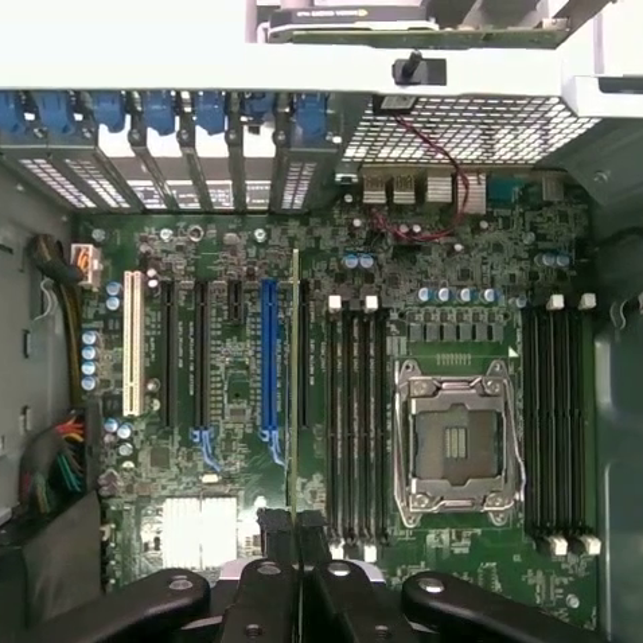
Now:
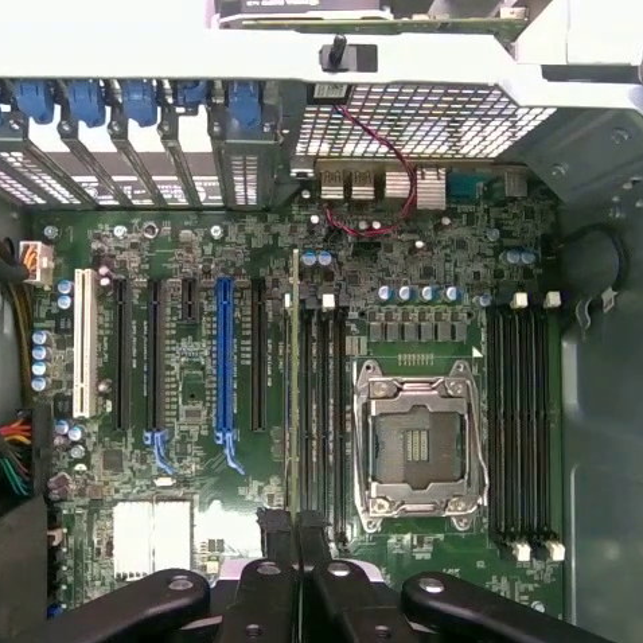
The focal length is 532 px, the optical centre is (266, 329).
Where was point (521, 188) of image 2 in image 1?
[558, 193]
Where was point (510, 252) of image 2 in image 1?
[545, 255]
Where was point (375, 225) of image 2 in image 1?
[416, 228]
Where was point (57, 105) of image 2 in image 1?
[127, 115]
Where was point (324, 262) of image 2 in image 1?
[366, 265]
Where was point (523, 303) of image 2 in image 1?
[560, 304]
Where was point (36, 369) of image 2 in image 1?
[86, 368]
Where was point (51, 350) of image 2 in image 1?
[100, 350]
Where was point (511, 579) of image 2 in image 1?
[547, 572]
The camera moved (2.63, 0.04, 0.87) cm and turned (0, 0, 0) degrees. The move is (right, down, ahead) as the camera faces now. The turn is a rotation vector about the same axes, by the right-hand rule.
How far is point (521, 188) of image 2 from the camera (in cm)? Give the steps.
Same point in image 1: (558, 193)
Lens distortion: small
With the camera's turn undone = (558, 193) rotated by (0, 0, 0) degrees = (558, 193)
Parallax in x = 558 − 521 = 37 px
Pixels from centre = 558 − 266 = 292 px
Depth = (focal length × move right − pixels from centre × move ahead) ÷ parallax = (532 × 2.63 − 292 × 0.87) ÷ 37 = (1399.16 − 254.04) ÷ 37 = 1145.12 ÷ 37 = 30.9 cm
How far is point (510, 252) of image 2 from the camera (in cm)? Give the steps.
Same point in image 1: (545, 255)
Lens distortion: small
With the camera's turn undone = (545, 255) rotated by (0, 0, 0) degrees = (545, 255)
Parallax in x = 545 − 510 = 35 px
Pixels from centre = 545 − 266 = 279 px
Depth = (focal length × move right − pixels from centre × move ahead) ÷ parallax = (532 × 2.63 − 279 × 0.87) ÷ 35 = (1399.16 − 242.73) ÷ 35 = 1156.43 ÷ 35 = 33.0 cm
